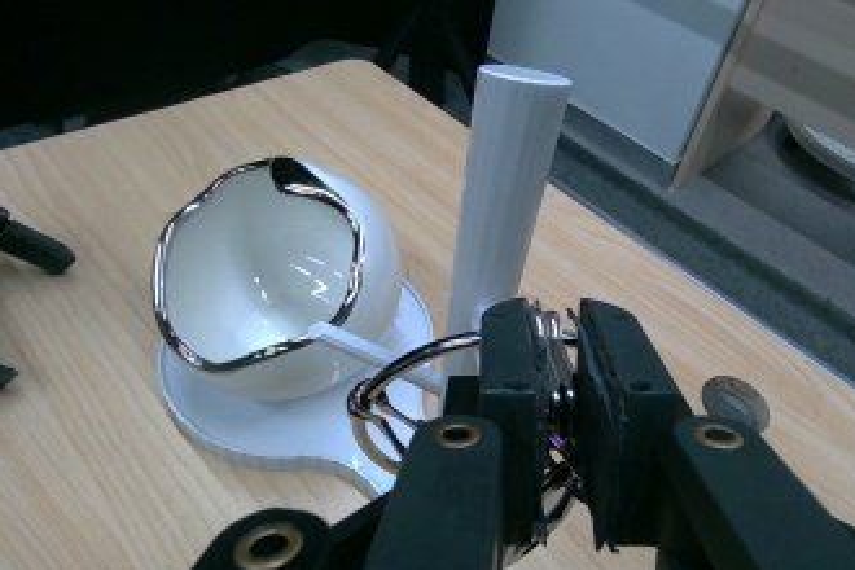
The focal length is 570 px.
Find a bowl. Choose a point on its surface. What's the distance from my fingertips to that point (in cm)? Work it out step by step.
Where the fingertips would meet: at (548, 343), depth ≈ 11.2 cm
Bowl: at (278, 262), depth ≈ 35.5 cm
Ahead = object depth - fingertip depth = 35.5 - 11.2 = 24.3 cm
Right of the fingertips ≈ -15.1 cm
Down from the fingertips ≈ -3.6 cm
Total distance = √(ahead² + right² + down²) = √(24.3² + (-15.1)² + (-3.6)²) = 28.8 cm
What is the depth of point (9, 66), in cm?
99.7
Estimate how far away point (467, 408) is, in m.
0.088
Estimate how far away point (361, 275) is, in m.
0.282
